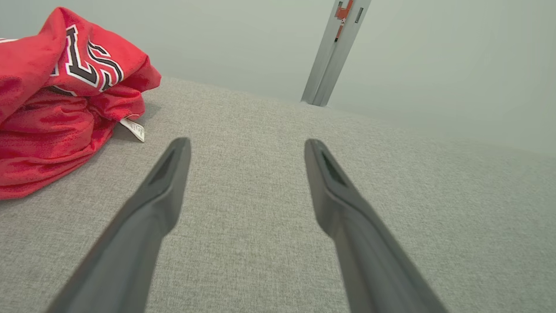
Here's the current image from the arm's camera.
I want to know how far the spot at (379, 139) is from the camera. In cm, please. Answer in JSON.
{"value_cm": 42}
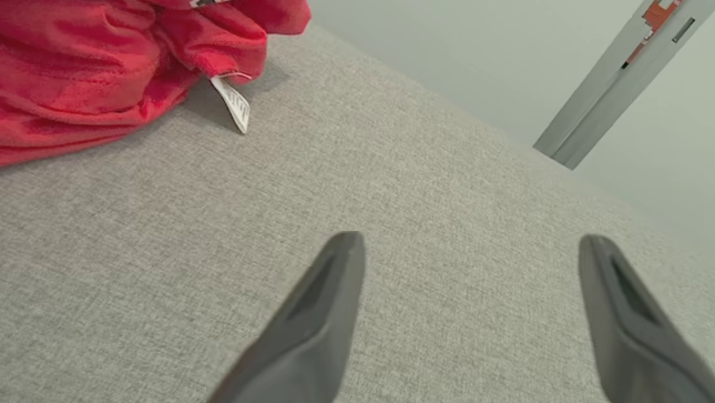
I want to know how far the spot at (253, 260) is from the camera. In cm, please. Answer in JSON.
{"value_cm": 23}
